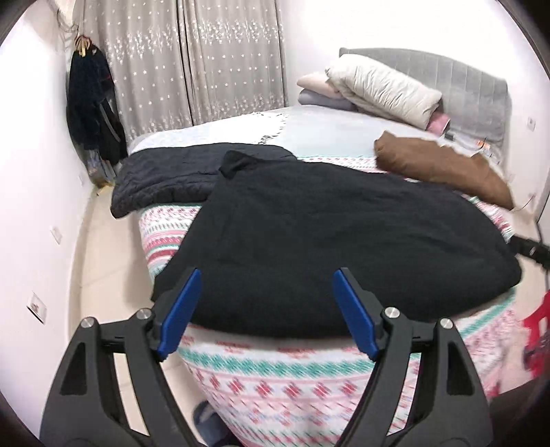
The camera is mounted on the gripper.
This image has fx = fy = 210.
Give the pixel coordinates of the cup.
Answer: The camera can't see the cup from here.
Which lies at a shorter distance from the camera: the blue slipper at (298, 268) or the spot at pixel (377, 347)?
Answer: I can't answer that: there isn't a blue slipper in the photo.
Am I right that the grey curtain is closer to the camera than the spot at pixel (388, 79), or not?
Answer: no
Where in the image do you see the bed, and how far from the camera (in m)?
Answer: (275, 388), 0.156 m
